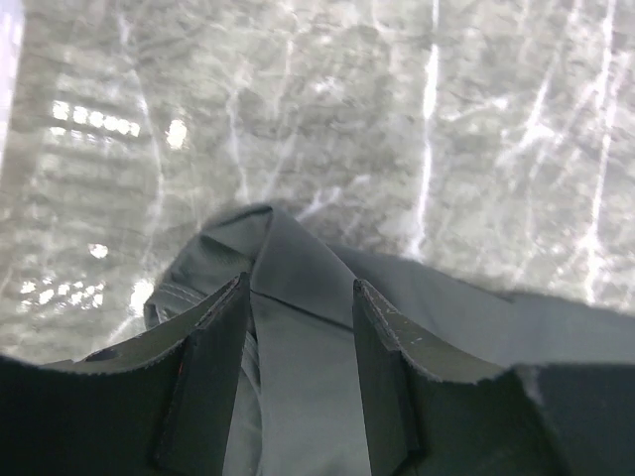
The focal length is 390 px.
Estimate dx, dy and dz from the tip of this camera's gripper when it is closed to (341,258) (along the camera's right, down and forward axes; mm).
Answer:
(18, -9, 39)

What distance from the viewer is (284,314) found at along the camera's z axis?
19.1 centimetres

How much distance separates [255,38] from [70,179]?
9.4 centimetres

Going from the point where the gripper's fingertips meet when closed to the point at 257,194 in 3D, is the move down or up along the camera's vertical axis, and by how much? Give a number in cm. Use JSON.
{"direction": "up", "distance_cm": 3.8}

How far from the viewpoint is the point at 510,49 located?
0.184 metres

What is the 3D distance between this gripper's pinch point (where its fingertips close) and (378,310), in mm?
47

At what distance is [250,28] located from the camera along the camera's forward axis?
6.17 inches

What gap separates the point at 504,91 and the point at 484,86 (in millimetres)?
12

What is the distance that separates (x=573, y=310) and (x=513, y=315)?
43 millimetres

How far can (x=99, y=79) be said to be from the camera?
0.488 ft

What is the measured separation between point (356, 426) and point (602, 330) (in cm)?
16.2

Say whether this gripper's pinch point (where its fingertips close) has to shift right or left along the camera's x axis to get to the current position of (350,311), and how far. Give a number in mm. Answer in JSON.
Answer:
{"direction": "right", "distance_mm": 23}

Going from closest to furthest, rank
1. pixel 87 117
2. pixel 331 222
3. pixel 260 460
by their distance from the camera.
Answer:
1. pixel 87 117
2. pixel 331 222
3. pixel 260 460

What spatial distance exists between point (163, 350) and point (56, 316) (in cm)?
11.9

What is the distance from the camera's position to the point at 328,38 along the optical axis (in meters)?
0.164

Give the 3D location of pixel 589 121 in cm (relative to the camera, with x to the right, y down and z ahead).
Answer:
(14.5, -6.3, 20.4)

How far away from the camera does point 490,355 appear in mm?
218

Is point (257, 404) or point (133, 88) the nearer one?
point (133, 88)

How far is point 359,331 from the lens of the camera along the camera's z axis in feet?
0.427

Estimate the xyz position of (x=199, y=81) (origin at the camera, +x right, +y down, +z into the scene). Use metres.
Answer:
(-0.047, -0.065, 0.157)

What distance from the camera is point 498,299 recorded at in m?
0.214

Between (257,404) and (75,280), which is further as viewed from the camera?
(257,404)

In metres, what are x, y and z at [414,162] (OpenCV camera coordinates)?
(0.047, -0.038, 0.186)

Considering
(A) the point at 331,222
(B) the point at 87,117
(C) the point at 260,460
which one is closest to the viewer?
(B) the point at 87,117

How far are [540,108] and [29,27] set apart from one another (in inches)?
8.87

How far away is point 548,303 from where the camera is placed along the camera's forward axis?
223 millimetres
